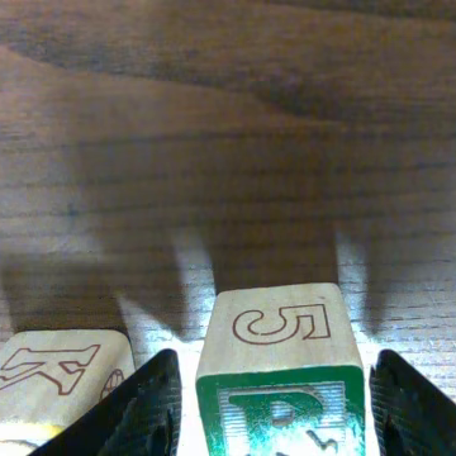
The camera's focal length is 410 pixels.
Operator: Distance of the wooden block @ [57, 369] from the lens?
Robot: approximately 90 mm
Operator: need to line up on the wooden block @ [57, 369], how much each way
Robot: left by 46 mm / up by 5 mm
